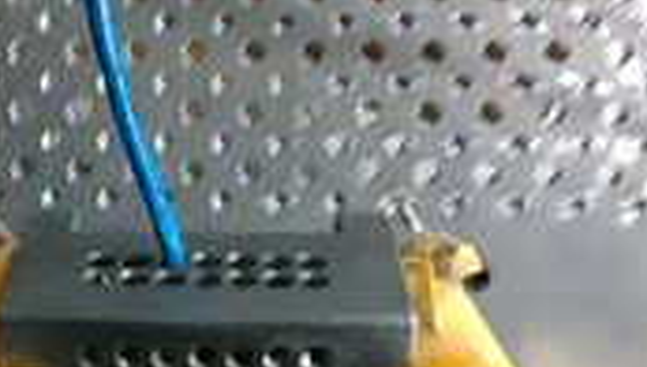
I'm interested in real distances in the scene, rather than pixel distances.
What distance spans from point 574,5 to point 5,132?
20.5 cm

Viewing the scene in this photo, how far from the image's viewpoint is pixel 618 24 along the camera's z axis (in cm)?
40.1

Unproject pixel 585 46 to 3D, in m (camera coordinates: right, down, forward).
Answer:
(0.089, -0.047, 0.401)

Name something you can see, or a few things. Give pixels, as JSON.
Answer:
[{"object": "blue cable", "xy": [114, 35]}, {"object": "connector", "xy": [196, 305]}]

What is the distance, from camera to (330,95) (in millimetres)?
403

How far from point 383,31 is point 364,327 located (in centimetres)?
29.3

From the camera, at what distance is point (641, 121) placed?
0.405 meters

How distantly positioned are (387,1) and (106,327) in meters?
0.299

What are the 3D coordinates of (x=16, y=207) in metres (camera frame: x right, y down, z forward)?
(-0.113, 0.009, 0.408)

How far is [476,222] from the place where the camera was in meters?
0.408

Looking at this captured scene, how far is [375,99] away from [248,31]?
51mm

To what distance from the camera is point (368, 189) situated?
0.407m

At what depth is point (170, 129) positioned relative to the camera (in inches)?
15.89

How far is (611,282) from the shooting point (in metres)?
0.411

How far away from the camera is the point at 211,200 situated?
40.9 centimetres
